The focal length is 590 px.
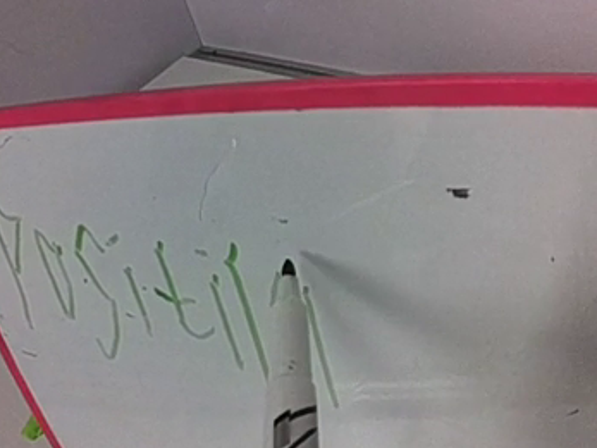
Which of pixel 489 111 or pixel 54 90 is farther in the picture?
pixel 54 90

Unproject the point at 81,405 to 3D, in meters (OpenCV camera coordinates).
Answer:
(-0.090, 0.076, 0.228)

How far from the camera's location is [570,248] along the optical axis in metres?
0.123

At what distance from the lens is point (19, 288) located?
0.666ft

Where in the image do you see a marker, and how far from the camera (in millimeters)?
(288,400), 110 millimeters

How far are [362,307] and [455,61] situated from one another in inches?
20.21

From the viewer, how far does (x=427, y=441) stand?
0.167m

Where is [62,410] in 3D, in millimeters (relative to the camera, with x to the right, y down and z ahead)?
(-103, 82, 237)

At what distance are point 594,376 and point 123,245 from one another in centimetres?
13.6

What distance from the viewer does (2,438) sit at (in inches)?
16.70

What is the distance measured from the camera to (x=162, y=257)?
0.167 meters

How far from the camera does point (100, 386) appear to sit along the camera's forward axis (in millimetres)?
213

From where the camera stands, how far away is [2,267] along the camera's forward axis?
0.201 m

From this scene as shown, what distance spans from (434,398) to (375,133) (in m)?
0.078

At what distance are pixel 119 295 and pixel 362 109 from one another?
10.3cm

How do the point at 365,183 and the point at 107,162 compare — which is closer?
the point at 365,183

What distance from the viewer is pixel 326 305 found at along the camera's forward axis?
15.5 centimetres

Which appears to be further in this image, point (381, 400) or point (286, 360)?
point (381, 400)
